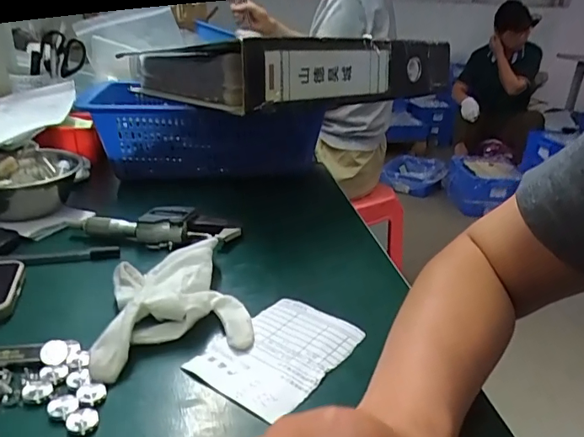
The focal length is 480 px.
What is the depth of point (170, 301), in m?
0.328
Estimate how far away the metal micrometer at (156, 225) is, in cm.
45.0
